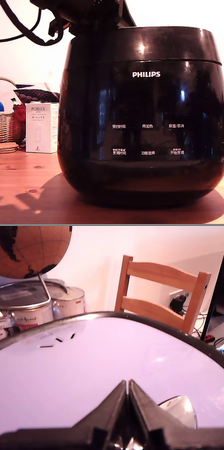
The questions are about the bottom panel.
How far does the spot at 92,414 lie from the point of view of this shot?
1) 4 cm
2) 2 cm
3) 19 cm
4) 9 cm
4
What's the depth to the spot at 106,421?
1) 2 cm
2) 8 cm
3) 17 cm
4) 4 cm
2
How far is the spot at 9,436 from me, looking through this camera?
1) 6 cm
2) 12 cm
1
distance camera the spot at 108,422
1) 6 cm
2) 8 cm
2
Check: the spot at 154,425 nearer than 15 cm to camera?
1) Yes
2) No
1
Straight-line distance, the spot at 92,414 to the spot at 154,425? A rough figure will do.
3 cm.
How distant is the spot at 108,422 from the spot at 9,436?
1) 4 cm
2) 8 cm
1
